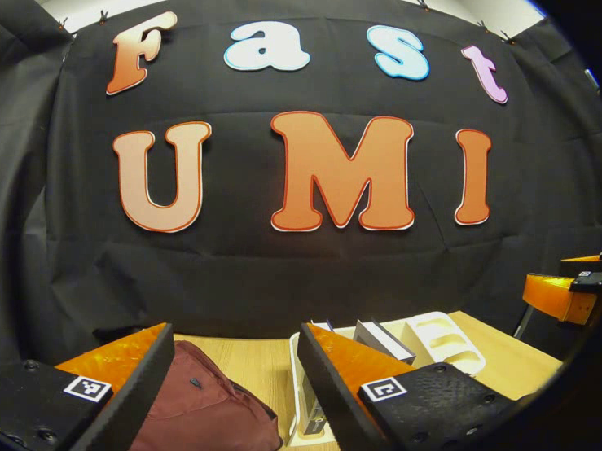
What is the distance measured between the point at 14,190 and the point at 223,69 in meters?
0.718

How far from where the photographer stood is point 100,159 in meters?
0.558

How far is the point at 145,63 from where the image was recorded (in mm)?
516

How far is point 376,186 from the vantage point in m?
0.629

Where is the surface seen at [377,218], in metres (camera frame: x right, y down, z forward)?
(0.197, -0.017, 0.647)

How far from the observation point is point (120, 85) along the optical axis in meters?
0.519

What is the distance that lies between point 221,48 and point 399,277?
0.873 meters

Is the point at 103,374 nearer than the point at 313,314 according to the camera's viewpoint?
Yes

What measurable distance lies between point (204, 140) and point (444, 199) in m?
0.656

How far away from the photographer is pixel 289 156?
0.605 metres

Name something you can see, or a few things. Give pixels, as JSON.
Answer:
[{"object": "maroon schoolbag", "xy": [211, 431]}, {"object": "bookshelf", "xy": [443, 340]}, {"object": "book", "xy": [384, 340]}]

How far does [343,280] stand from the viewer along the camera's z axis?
698mm

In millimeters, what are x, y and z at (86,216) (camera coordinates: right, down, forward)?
(-627, -21, 582)

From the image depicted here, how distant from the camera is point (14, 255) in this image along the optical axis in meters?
0.393

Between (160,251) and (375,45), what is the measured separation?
0.902 metres

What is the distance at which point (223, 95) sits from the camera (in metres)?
0.566
